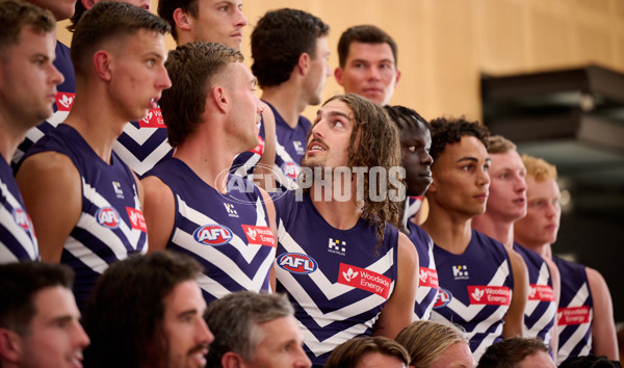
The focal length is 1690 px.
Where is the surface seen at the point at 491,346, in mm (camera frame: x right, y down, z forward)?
(678, 615, 6406)

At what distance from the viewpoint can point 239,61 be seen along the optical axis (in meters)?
6.01

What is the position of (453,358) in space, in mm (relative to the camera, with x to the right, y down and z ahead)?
(492, 604, 5875)

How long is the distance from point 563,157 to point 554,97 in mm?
1543

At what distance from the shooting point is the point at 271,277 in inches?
236

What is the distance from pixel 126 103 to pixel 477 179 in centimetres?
328

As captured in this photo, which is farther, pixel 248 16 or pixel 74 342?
pixel 248 16

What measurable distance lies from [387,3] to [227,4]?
695 cm

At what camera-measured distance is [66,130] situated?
15.8ft

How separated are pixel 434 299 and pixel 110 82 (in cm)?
256

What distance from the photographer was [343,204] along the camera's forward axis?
6.43 meters

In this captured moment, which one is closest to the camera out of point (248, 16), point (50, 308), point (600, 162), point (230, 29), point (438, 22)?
point (50, 308)

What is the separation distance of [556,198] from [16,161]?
17.9 ft

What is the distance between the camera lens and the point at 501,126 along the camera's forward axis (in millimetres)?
16469

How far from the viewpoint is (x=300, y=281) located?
6.07 m

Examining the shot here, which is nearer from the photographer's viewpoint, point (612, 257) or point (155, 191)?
point (155, 191)

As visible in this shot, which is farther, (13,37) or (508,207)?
(508,207)

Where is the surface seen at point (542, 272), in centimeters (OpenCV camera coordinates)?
(121, 47, 887)

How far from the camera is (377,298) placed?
6199mm

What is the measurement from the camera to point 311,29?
8.41 metres

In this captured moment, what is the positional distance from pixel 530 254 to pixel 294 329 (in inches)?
182

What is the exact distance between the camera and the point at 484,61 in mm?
16625

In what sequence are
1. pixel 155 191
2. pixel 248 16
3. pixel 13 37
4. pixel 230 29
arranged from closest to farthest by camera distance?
pixel 13 37 → pixel 155 191 → pixel 230 29 → pixel 248 16
